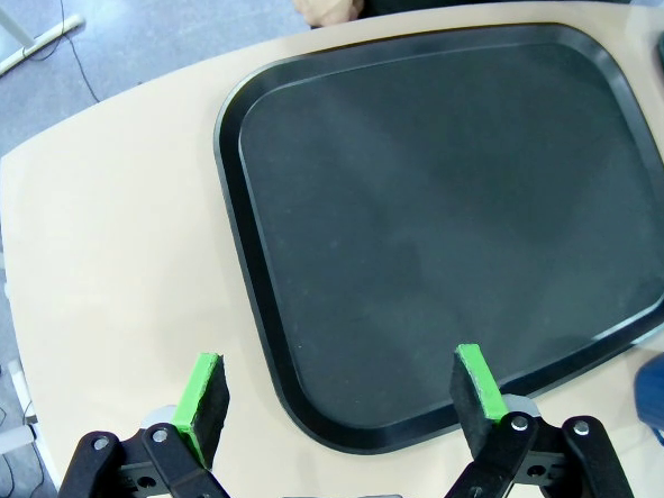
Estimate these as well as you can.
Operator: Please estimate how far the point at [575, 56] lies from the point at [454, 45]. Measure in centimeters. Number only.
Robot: 11.8
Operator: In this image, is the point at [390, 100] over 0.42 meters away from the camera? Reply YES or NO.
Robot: NO
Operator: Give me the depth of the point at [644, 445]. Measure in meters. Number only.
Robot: 0.238
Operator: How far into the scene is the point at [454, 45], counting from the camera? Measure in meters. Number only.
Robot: 0.273
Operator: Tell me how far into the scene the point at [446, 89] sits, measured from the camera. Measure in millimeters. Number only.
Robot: 270
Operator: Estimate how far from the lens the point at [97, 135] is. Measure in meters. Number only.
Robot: 0.265
